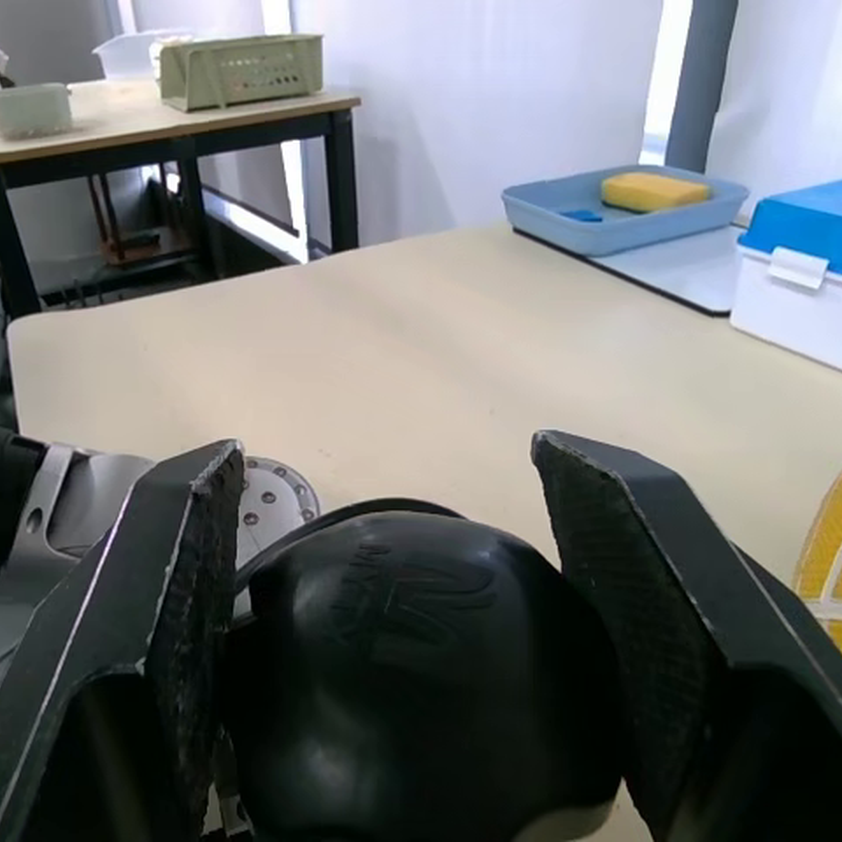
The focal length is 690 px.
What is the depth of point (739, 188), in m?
0.723
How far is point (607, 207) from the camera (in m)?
0.792
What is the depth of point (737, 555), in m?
0.064
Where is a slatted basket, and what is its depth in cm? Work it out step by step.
Location: (242, 71)
Edge pixels: (159, 78), (321, 66)
Size in the image = √((321 − 159)² + (78 − 66)²) = 162 px
True size ≈ 34.5 cm
Distance from the camera = focal length × true size / size in the image = 690 × 34.5 / 162 = 146.9 cm
